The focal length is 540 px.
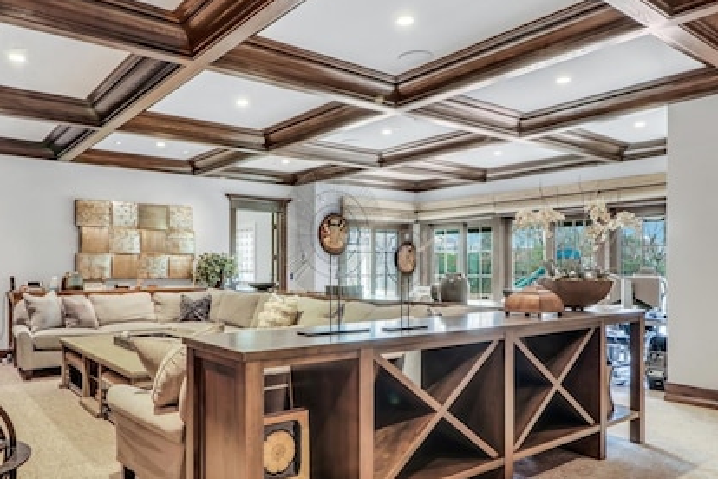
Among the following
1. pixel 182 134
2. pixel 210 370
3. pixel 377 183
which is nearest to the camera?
pixel 210 370

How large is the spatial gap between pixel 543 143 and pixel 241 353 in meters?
5.33

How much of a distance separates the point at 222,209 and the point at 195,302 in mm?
2123

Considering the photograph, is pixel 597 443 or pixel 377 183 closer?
pixel 597 443

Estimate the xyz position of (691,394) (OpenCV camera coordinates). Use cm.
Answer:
(280, 132, 468)

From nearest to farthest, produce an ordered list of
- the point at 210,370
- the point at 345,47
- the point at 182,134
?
the point at 210,370 < the point at 345,47 < the point at 182,134

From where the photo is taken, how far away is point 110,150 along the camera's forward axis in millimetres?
7222

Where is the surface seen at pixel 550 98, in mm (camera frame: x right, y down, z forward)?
(1774, -1309, 5236)

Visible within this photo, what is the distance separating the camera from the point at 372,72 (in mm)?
4515

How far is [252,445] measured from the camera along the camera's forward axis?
1.82 meters

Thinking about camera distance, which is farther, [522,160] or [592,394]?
[522,160]

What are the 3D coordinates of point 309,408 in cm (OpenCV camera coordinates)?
(-22, 75, 237)

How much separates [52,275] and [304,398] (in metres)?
5.95

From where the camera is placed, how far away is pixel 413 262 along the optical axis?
2.83 meters

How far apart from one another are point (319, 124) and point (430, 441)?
3832 mm

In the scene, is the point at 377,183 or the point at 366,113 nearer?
the point at 366,113

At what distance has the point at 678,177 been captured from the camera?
4848mm

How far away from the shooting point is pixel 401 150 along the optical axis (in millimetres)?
7445

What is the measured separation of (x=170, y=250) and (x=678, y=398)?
645cm

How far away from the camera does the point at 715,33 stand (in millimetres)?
3604

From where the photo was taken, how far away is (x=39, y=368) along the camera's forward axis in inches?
213

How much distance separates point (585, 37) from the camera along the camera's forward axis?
3.58m

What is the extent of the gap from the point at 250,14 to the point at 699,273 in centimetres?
412
